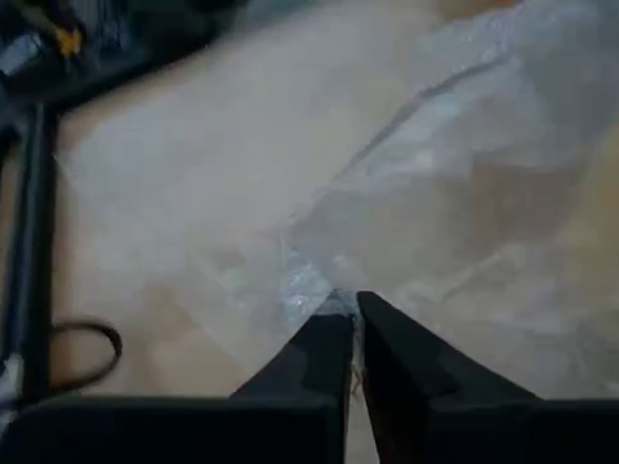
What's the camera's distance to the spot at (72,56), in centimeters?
approx. 182.5 cm
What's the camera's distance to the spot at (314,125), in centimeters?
approx. 31.7 cm
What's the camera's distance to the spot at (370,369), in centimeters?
approx. 8.6 cm
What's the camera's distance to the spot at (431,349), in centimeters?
approx. 7.1 cm
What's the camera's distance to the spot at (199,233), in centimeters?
approx. 28.0 cm
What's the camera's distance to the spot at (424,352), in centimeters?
approx. 7.0 cm
